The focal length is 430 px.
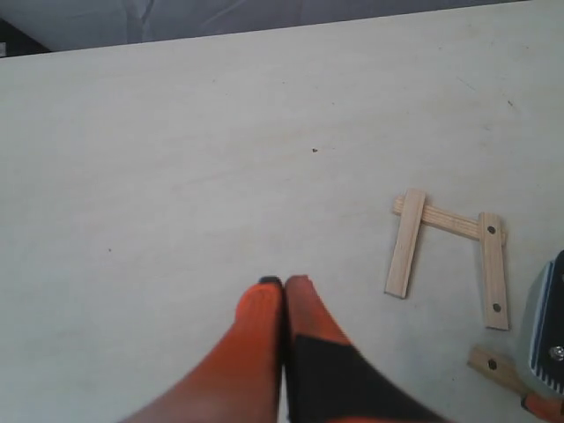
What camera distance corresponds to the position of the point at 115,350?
1.119 ft

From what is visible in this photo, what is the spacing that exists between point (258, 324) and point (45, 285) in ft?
1.104

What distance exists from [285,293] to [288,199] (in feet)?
1.066

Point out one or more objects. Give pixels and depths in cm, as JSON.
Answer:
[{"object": "cross strip", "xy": [445, 219], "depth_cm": 42.8}, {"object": "held stick", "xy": [493, 368], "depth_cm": 36.3}]

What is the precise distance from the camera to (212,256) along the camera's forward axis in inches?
15.32

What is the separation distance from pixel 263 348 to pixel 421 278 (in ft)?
1.140

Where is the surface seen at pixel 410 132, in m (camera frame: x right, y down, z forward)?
(0.146, -0.067, 0.492)

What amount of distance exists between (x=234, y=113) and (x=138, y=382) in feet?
0.924

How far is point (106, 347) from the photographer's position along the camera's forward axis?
0.341m

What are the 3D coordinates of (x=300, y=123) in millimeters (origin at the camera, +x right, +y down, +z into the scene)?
(22, -76, 482)

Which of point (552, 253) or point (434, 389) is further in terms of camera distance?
point (552, 253)

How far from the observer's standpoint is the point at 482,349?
36.8 cm

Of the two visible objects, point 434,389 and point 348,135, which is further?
point 348,135

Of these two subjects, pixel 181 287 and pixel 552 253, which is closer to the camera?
pixel 181 287

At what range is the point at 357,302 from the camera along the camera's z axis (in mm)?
380

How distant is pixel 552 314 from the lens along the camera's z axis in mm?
253

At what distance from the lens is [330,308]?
0.374 meters

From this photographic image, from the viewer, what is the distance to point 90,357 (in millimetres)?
337
